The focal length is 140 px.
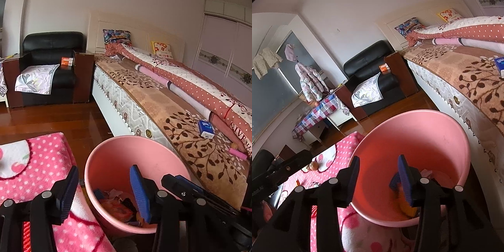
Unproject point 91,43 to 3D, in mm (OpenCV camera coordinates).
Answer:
(-418, -1111, 1520)

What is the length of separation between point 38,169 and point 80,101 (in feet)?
4.095

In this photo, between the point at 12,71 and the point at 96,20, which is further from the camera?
the point at 96,20

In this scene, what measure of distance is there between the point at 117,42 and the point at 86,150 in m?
1.370

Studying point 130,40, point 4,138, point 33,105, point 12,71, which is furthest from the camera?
point 130,40

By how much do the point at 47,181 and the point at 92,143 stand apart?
0.802 metres

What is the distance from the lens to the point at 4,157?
0.201 metres

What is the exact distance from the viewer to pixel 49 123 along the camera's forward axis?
105.3 centimetres

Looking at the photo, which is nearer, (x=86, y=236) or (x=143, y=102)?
(x=86, y=236)

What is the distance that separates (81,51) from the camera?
148.1 centimetres

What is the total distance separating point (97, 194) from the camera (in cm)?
32.2

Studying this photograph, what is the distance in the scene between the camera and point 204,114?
1.905 ft

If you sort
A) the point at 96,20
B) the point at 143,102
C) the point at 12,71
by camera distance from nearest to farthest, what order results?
the point at 143,102 < the point at 12,71 < the point at 96,20

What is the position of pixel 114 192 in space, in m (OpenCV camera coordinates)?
(-0.031, 0.215, 0.400)

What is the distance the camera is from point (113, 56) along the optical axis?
1.449 m

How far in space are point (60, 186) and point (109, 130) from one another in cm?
109.3

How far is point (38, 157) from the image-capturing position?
0.779 feet

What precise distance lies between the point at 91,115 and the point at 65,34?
3.768 ft

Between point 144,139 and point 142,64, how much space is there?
0.869 meters

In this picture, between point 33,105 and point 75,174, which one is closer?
point 75,174

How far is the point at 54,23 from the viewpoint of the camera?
1.232 metres

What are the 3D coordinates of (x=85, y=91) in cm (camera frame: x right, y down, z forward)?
(-41.1, -36.4, 133.5)

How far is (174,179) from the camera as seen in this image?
0.154m
